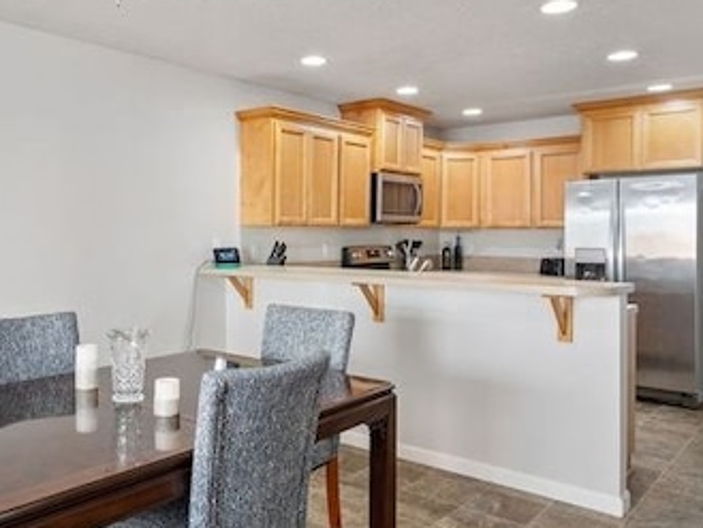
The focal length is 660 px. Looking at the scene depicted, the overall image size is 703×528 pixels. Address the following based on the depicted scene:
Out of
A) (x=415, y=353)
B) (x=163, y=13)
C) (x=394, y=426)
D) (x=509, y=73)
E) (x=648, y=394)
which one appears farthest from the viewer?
(x=648, y=394)

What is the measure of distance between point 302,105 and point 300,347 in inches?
117

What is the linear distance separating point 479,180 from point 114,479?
5.65 meters

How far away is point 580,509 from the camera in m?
3.33

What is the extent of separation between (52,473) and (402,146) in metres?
4.79

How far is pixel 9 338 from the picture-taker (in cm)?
232

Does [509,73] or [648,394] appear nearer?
[509,73]

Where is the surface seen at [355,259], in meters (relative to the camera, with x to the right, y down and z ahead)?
(0.01, -0.04, 5.67)

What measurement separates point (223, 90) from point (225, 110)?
5.3 inches

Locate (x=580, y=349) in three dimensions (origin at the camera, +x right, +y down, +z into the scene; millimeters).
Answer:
(1066, 402, 3375)

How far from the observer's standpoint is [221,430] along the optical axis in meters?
1.58

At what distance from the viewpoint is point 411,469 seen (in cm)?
375

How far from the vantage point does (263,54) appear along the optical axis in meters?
3.95

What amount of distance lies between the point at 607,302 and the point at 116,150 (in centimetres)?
278

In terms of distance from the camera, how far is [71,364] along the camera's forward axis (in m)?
2.52

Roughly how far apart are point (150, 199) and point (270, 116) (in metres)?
1.08

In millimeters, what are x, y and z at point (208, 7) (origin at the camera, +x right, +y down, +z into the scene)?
(-700, -1247, 3075)

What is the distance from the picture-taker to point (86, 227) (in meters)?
3.65

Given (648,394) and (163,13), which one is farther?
(648,394)

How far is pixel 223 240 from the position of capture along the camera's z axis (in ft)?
15.1

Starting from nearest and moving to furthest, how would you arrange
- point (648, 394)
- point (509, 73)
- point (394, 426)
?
1. point (394, 426)
2. point (509, 73)
3. point (648, 394)

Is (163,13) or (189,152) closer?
(163,13)

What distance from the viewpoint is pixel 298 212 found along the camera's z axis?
4.78m
